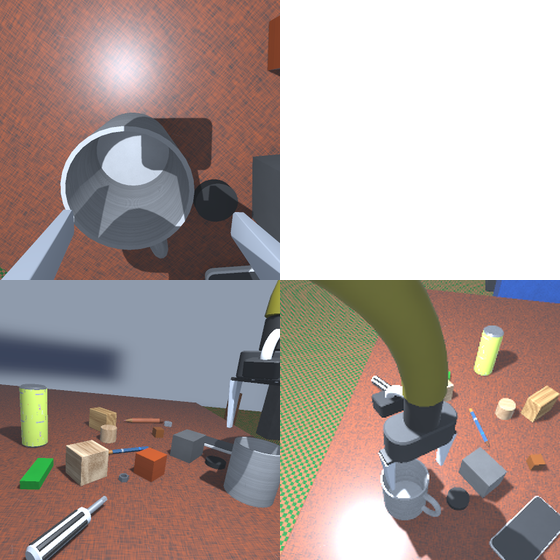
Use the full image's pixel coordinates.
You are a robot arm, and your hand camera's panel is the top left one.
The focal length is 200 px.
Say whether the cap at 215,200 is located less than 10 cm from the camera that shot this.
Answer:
no
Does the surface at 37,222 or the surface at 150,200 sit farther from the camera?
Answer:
The more distant is the surface at 37,222.
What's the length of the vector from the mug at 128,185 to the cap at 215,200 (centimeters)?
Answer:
Estimated: 9.3 cm.
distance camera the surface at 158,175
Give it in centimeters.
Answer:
The surface at 158,175 sits about 21.3 cm away.
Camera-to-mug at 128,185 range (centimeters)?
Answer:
The depth is 21.6 cm.
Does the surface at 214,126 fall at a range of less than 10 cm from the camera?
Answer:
no
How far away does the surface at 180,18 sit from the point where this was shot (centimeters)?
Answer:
It's roughly 18.3 cm from the lens.
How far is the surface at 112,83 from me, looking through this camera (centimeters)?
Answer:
I'd estimate 19.6 cm.
